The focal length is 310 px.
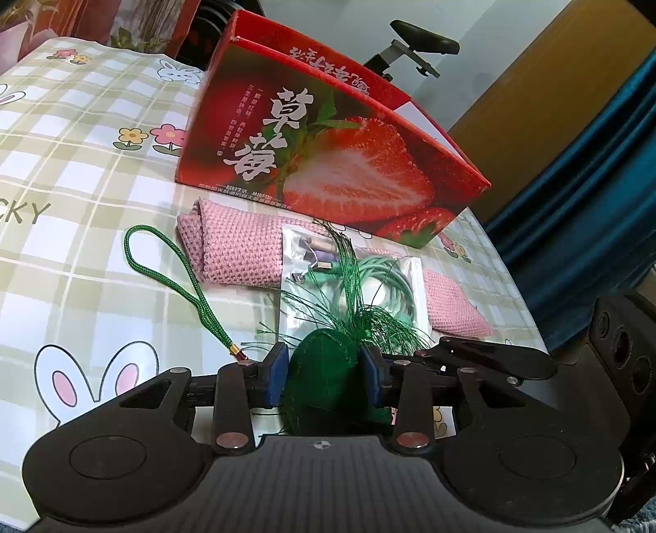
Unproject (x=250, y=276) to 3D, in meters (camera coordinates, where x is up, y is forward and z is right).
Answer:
(0.001, 0.196, -0.048)

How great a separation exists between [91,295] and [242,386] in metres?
0.125

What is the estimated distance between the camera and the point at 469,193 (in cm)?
30.8

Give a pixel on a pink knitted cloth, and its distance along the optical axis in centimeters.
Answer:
[238, 250], 18.8 centimeters

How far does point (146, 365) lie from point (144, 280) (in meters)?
0.055

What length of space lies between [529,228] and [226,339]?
100.5 centimetres

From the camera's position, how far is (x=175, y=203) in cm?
21.1

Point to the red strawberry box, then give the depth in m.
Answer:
[328,156], 0.237 m

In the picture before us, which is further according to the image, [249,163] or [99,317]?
[249,163]

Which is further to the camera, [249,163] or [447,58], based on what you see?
[447,58]

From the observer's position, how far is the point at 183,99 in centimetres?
30.1

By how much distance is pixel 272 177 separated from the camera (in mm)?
244

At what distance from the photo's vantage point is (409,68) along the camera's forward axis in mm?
1059

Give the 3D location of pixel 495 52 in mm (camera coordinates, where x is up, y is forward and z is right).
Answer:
(792, 729, 600)

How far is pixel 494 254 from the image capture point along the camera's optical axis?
1.898 ft

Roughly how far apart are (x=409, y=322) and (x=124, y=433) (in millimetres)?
234

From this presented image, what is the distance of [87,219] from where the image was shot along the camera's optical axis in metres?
0.160

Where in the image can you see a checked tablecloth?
(82, 172)

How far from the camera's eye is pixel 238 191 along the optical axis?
247 millimetres

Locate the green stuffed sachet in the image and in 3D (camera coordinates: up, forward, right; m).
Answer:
(324, 381), at (-0.050, 0.144, 0.000)

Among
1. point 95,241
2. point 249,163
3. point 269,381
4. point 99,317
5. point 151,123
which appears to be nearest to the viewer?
point 269,381
